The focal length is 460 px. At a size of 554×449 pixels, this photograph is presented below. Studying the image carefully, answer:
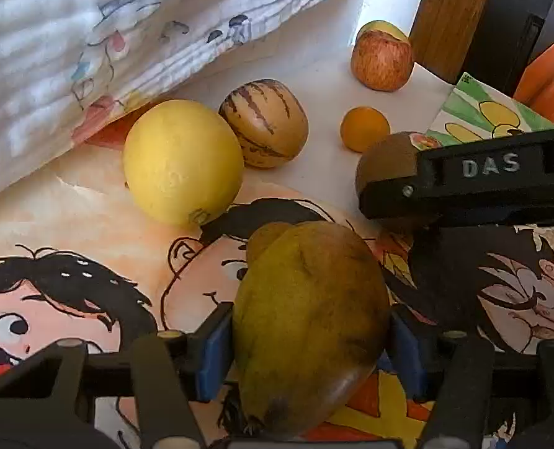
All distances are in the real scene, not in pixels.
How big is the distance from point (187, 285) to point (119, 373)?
95 millimetres

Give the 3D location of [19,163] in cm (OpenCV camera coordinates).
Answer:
(-9.3, -2.1, 14.6)

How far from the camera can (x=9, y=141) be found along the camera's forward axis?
0.134 m

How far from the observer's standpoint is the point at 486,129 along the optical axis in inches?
16.87

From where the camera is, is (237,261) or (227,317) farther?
(237,261)

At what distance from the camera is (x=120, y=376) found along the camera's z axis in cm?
9.0

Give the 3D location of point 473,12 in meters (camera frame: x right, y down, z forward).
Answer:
(0.230, -0.252, 0.467)

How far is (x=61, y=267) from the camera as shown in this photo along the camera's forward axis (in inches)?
6.73

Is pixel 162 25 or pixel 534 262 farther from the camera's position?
pixel 534 262

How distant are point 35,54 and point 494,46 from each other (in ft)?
2.400

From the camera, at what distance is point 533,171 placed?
5.44 inches

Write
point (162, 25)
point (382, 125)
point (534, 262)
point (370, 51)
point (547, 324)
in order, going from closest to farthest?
point (162, 25)
point (547, 324)
point (534, 262)
point (382, 125)
point (370, 51)

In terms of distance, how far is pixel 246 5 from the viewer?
9.50 inches

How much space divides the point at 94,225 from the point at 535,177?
0.178 m

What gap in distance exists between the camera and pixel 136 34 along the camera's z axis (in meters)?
0.166

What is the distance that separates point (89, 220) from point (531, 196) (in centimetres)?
18.1

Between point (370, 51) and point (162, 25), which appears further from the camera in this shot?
point (370, 51)

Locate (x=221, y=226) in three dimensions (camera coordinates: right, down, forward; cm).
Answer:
(-2.7, 0.1, 22.0)

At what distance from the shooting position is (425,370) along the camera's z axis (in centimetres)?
9.5

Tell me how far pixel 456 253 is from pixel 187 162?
0.508 feet

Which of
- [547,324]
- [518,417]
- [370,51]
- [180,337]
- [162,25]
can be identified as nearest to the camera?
[180,337]

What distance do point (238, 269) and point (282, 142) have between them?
0.085 metres

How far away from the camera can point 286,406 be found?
0.118 metres
